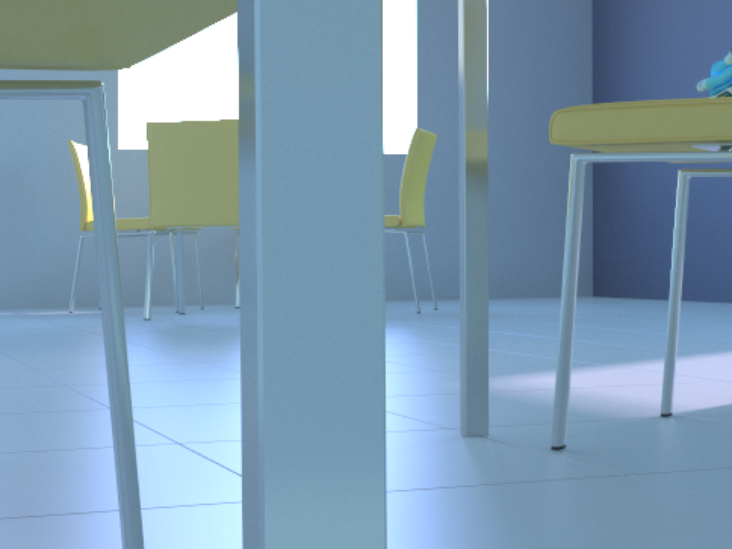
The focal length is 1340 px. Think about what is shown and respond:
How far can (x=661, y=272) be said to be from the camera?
252 inches

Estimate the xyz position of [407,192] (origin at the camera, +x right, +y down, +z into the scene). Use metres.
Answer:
(0.16, -0.31, 5.11)

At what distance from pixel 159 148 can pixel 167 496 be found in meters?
3.57

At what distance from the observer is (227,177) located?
184 inches

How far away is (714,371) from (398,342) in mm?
1037

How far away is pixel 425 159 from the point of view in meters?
5.24

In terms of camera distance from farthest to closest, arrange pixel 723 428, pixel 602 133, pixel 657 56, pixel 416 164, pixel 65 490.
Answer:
1. pixel 657 56
2. pixel 416 164
3. pixel 723 428
4. pixel 602 133
5. pixel 65 490

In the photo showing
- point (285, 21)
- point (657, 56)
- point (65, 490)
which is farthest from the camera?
point (657, 56)

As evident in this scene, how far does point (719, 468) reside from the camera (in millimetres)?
1385

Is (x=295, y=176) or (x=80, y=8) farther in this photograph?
(x=80, y=8)

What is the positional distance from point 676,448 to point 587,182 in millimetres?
5508

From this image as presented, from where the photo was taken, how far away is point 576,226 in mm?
1491

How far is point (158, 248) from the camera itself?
6.09 metres

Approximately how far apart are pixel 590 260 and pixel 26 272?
2.86 metres

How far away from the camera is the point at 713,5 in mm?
6028

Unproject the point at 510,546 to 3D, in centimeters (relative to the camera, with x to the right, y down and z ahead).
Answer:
(11, 20, 101)

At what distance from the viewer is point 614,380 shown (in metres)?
2.35

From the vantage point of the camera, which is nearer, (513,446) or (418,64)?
(513,446)

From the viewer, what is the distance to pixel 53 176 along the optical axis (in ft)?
19.4

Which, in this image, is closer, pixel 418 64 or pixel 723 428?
pixel 723 428

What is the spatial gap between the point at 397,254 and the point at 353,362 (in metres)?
6.22

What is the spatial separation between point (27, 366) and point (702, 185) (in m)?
4.10

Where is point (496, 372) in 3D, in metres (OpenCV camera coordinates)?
(0.24, 0.18, 2.51)
